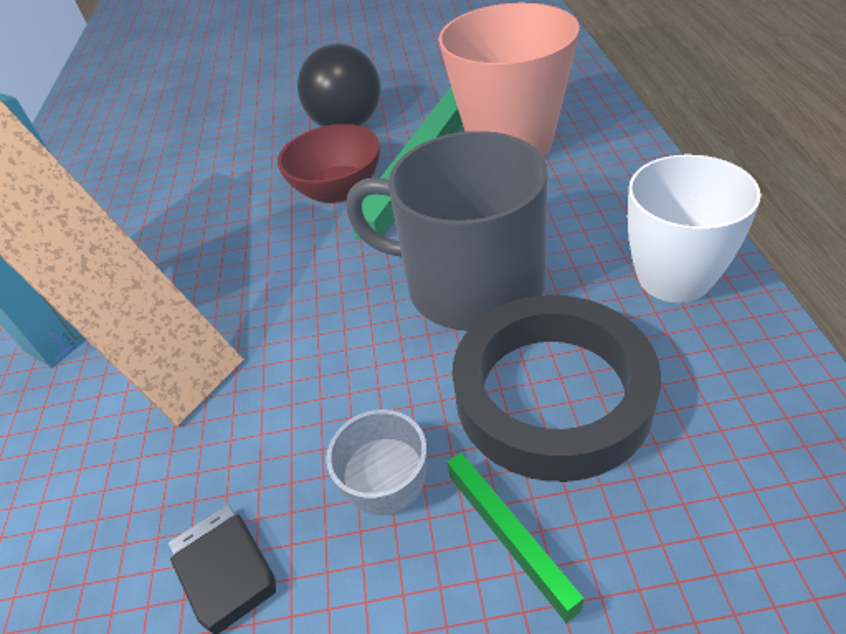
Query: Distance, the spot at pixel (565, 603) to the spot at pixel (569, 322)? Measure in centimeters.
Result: 15.3 cm
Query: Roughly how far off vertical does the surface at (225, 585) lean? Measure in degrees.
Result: 90 deg
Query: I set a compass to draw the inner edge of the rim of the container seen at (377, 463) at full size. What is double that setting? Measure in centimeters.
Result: 4.4 cm
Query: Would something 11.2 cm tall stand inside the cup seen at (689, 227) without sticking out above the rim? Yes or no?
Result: no
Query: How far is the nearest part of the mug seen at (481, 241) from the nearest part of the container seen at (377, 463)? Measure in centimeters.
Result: 8.1 cm
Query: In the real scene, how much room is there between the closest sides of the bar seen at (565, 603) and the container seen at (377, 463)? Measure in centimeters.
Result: 1.0 cm
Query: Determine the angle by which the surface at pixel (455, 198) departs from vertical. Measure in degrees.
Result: 0 deg
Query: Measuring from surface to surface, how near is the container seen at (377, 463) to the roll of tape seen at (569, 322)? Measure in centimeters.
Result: 2.4 cm
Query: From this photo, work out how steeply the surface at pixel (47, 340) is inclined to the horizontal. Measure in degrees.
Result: 90 deg
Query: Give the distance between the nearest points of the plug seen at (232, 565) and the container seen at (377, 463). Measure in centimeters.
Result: 4.5 cm
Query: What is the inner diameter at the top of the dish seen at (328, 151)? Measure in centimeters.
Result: 7.3 cm
